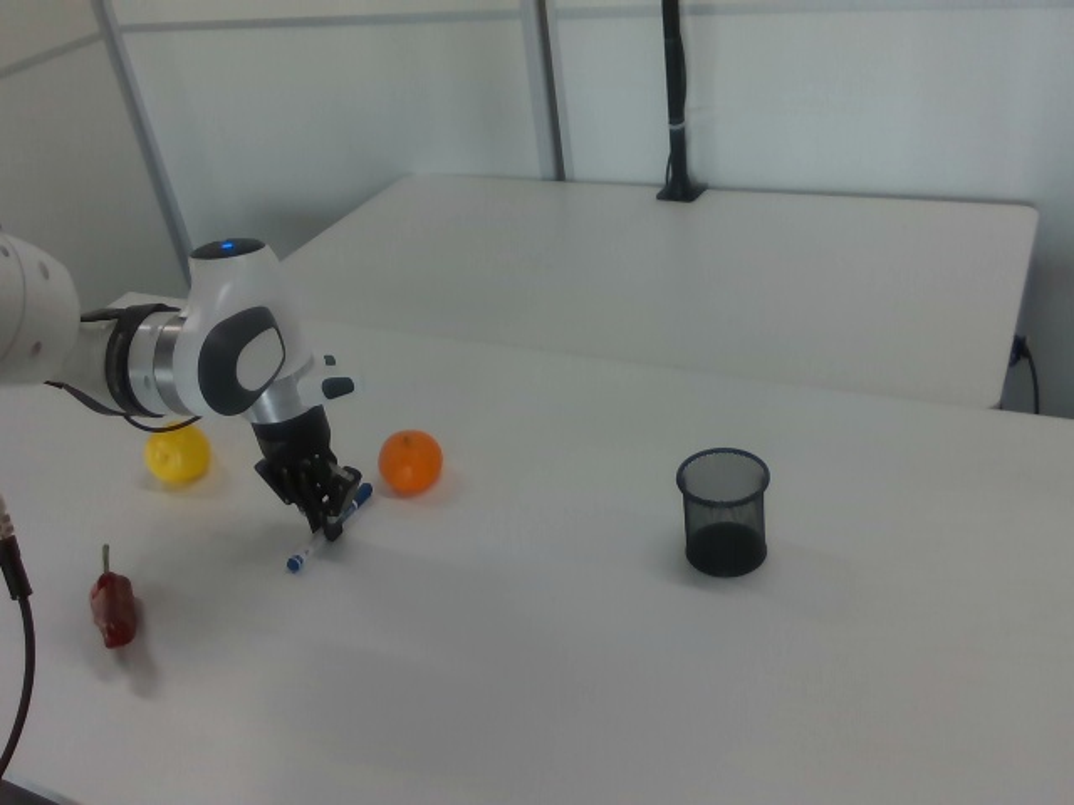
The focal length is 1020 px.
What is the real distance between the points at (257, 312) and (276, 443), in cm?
16.3
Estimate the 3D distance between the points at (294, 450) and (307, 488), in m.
0.064
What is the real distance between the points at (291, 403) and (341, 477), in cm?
10.6
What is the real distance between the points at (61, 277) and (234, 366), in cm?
20.6
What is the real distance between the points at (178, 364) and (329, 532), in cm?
31.8
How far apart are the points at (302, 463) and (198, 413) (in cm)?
18.5
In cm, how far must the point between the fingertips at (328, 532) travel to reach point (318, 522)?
1.7
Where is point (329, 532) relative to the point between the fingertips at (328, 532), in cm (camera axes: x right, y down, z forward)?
0.6, -0.3, -2.0
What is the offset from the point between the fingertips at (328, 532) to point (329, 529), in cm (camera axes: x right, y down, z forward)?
0.6, -0.6, -2.1
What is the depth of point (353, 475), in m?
1.082
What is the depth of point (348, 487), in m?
1.076
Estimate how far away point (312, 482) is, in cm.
109.2
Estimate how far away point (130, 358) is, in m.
0.904
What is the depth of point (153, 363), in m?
0.896
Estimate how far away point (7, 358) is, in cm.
67.6
